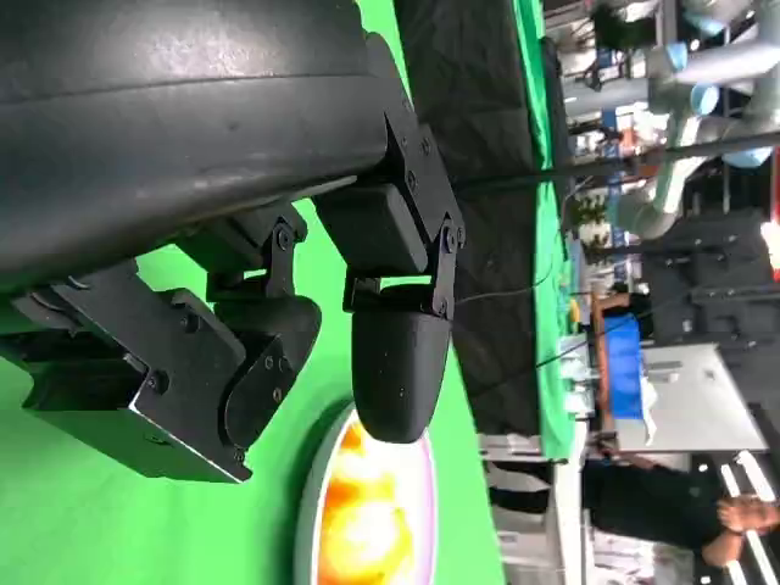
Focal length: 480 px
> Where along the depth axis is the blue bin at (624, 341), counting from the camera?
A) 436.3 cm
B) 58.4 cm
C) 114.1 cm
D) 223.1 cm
C)
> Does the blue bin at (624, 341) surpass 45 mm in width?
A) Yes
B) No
A)
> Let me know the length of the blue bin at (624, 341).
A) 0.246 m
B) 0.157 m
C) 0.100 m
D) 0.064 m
A)
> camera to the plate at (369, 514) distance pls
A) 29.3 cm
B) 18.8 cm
A)
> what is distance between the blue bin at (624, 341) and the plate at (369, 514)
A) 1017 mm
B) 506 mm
A)
